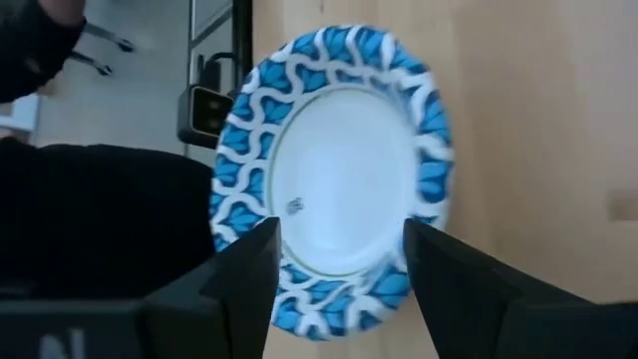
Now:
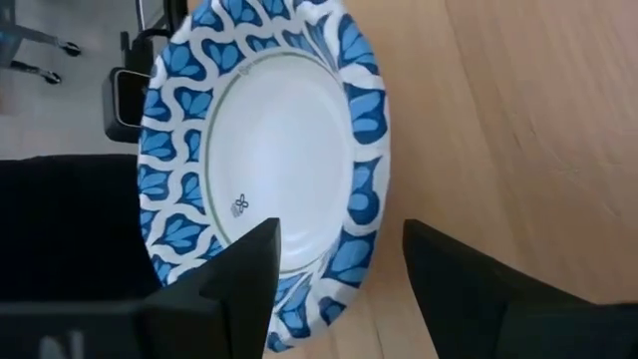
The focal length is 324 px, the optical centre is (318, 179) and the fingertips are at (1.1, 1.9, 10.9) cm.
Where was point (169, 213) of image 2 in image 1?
[235, 200]
